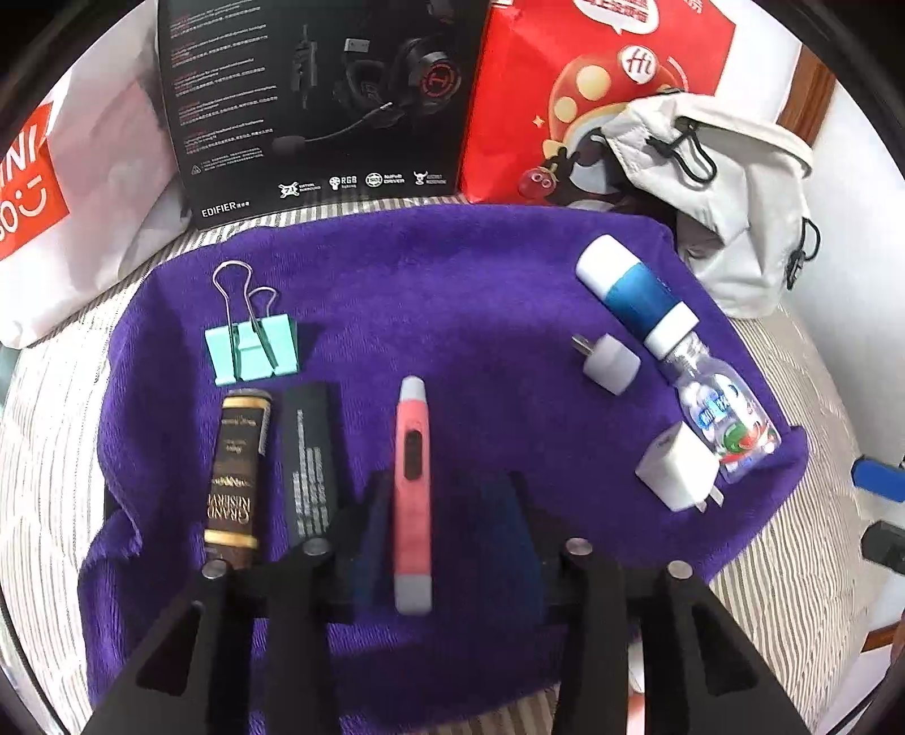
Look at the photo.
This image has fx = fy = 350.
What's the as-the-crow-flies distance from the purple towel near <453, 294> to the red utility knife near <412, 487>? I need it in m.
Approximately 0.107 meters.
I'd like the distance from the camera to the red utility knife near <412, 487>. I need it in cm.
11.3 centimeters, roughly.
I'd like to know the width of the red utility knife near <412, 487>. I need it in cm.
Close to 1.2 centimeters.
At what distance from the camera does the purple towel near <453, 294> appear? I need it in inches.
Somewhere near 7.1 inches.
